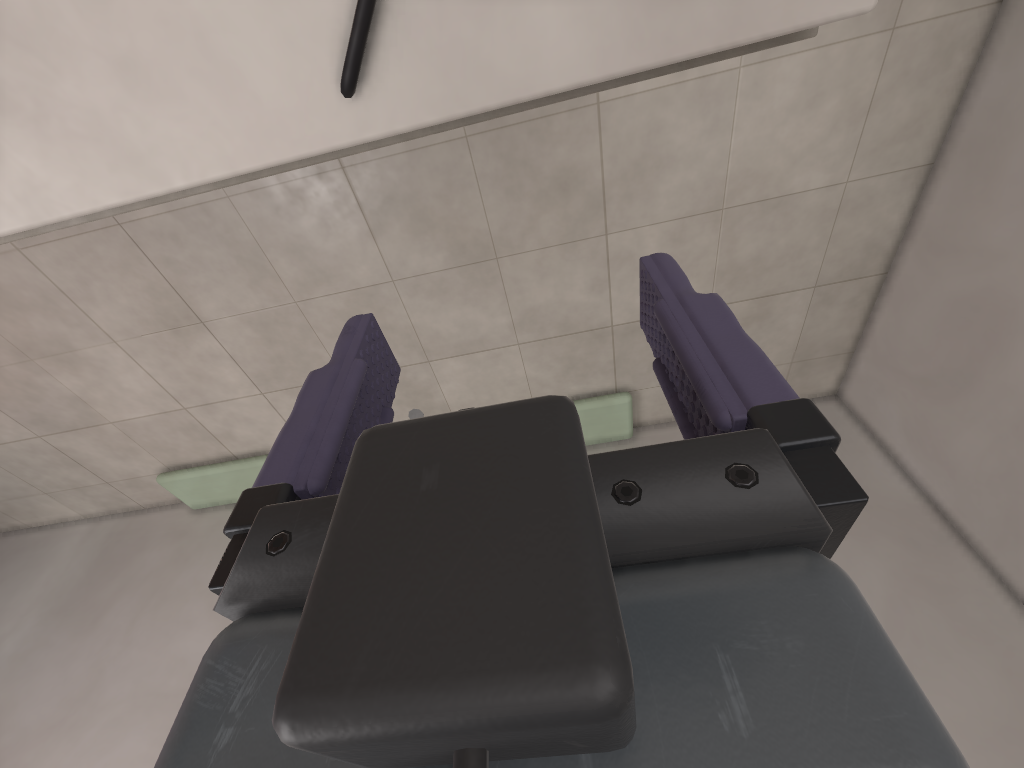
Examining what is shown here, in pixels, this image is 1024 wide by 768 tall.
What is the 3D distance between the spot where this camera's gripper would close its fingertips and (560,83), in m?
0.228

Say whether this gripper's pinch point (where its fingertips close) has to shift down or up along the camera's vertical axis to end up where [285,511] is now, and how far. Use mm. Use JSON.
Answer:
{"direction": "down", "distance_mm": 49}

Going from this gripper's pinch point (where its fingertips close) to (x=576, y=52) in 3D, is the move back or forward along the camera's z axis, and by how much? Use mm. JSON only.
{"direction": "forward", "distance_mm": 122}

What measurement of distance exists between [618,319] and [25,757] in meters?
2.173

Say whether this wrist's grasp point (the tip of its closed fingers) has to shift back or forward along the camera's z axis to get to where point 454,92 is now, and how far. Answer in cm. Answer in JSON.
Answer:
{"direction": "forward", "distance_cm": 13.4}

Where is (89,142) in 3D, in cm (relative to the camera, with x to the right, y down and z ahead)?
(-30.3, -17.3, 30.2)

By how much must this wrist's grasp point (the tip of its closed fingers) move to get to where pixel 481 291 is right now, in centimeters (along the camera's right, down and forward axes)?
(-8.7, -24.4, 106.6)

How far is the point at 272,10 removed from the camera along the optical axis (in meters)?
0.259

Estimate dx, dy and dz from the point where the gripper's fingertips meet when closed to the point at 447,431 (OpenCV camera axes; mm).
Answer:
(-7, 31, -101)

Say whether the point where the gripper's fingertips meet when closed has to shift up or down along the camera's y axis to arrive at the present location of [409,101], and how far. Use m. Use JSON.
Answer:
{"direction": "up", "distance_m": 0.172}

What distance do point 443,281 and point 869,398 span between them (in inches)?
56.36

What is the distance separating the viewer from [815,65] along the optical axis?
895mm

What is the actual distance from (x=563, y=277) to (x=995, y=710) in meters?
1.365

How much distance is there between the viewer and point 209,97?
0.943 ft

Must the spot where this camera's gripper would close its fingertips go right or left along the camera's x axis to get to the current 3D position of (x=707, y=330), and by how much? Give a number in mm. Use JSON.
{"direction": "right", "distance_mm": 50}

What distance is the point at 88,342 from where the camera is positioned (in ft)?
4.228

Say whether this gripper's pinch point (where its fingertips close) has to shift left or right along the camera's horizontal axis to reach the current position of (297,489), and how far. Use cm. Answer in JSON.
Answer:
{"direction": "left", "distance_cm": 4.8}

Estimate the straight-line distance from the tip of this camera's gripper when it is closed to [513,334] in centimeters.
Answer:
117.9

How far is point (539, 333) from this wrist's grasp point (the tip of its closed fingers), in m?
1.184

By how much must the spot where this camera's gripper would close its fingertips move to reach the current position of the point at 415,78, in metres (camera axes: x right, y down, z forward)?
(-0.064, -0.182, 0.128)
